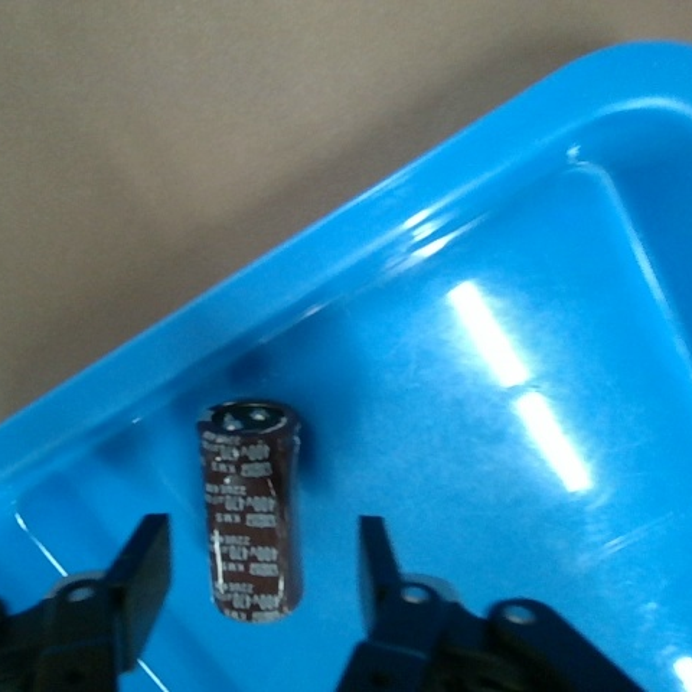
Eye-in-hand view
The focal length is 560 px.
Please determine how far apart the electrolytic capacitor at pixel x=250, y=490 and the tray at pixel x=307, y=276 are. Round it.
It comes to 6cm.
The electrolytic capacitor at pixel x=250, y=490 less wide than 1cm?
no
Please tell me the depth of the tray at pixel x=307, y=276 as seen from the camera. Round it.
Close to 13cm.
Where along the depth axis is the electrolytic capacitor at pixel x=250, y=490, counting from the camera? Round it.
Somewhere near 15cm.
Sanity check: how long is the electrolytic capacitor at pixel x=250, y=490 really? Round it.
Probably 7cm.
